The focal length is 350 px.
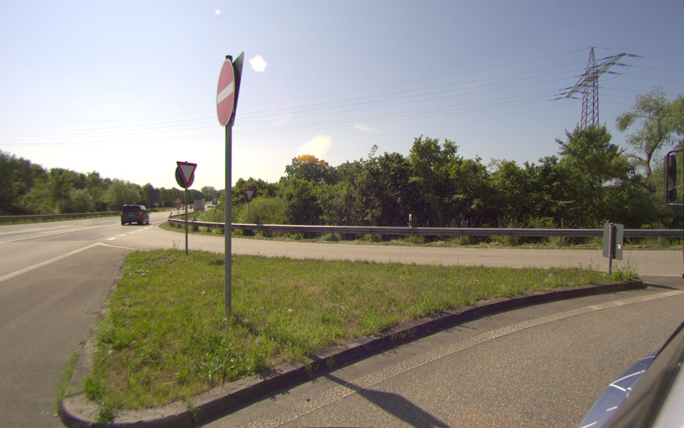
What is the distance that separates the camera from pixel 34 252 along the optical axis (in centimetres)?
1196

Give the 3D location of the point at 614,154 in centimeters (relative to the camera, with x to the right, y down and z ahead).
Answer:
(2040, -395, 2604)

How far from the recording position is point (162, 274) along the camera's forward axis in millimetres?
7626

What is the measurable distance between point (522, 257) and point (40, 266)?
13.8 metres

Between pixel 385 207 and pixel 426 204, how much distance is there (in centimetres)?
337

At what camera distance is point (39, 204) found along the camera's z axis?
61255mm

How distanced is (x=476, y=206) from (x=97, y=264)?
19.4 meters

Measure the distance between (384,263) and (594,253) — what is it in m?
8.53

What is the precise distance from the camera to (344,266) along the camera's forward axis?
8.48m

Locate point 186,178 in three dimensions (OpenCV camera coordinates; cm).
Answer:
(-451, -90, 1059)

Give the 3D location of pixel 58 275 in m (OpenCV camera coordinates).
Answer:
(-6.28, 1.41, 7.96)

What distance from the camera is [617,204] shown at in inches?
995

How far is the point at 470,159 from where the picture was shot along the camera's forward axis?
2214 centimetres

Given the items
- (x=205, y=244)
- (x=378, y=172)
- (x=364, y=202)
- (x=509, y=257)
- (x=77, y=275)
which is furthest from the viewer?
(x=364, y=202)

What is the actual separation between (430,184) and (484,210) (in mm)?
3719

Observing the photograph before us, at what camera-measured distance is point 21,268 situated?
8908 millimetres

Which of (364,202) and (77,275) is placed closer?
(77,275)

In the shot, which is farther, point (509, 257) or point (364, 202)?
point (364, 202)

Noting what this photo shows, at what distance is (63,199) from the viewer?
164 feet

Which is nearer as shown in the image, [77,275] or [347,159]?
[77,275]

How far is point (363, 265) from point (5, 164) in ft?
226

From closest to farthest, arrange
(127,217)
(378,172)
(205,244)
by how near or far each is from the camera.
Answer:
1. (205,244)
2. (378,172)
3. (127,217)

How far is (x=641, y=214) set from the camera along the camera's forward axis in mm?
25820
